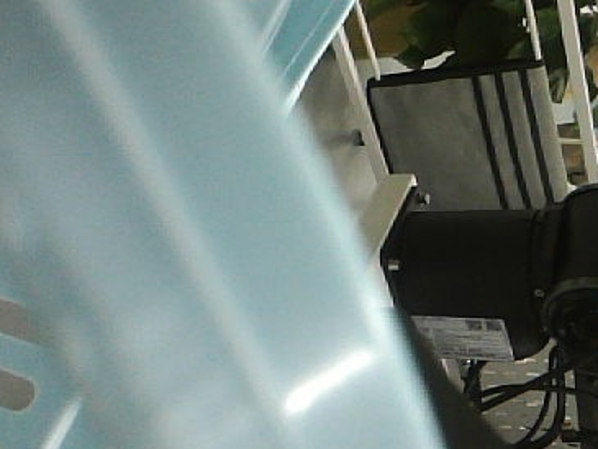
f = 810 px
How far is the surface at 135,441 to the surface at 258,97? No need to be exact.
Approx. 6 cm
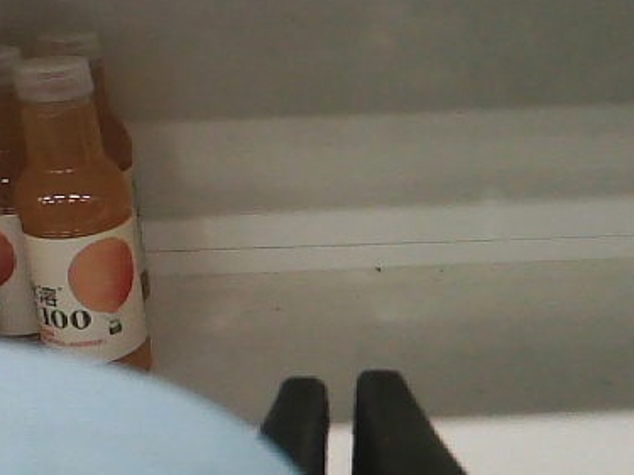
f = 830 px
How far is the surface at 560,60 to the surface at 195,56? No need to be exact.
Approx. 26 cm
